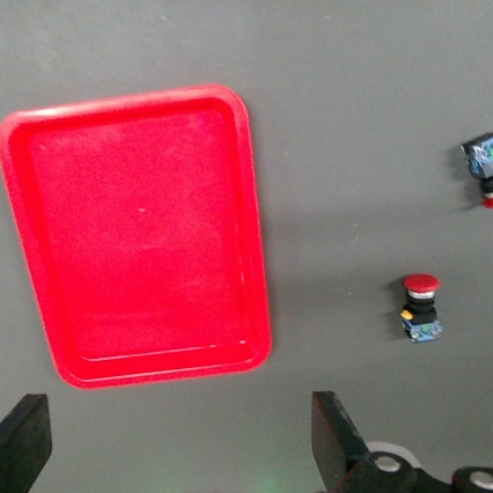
Suppose the red-capped button at [417, 282] gets nudged to the left in the picture; would it end up more centred?
=> yes
If I pad the canvas so the red-capped button at [417, 282] ends up centred, which side needs no padding, right or left?
=> left
